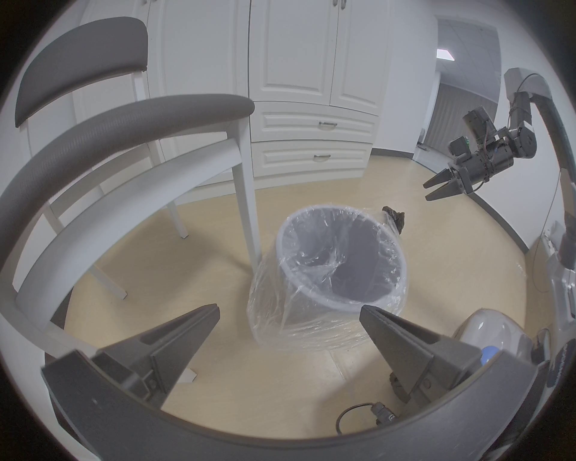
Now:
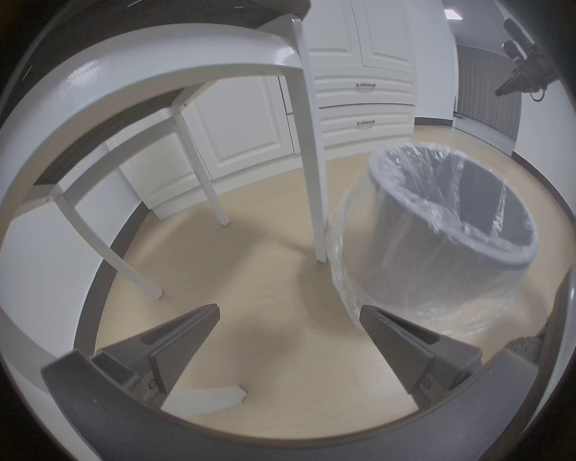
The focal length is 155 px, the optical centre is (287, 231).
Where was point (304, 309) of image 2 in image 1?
[240, 314]
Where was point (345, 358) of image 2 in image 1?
[267, 352]
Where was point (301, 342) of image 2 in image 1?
[237, 338]
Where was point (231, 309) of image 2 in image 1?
[185, 311]
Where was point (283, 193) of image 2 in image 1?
[237, 213]
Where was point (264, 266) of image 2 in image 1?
[213, 278]
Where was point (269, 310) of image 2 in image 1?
hidden
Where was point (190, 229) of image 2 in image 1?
[152, 236]
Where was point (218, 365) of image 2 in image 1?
hidden
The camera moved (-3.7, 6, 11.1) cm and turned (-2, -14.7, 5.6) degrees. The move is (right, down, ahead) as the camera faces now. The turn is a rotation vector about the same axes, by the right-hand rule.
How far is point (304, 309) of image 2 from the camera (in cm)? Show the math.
In image 1: (240, 314)
Lens distortion: too large to triangulate
Estimated depth: about 28.6 cm
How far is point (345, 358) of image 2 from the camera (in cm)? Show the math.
In image 1: (267, 352)
Lens distortion: too large to triangulate
Estimated depth: about 20.8 cm
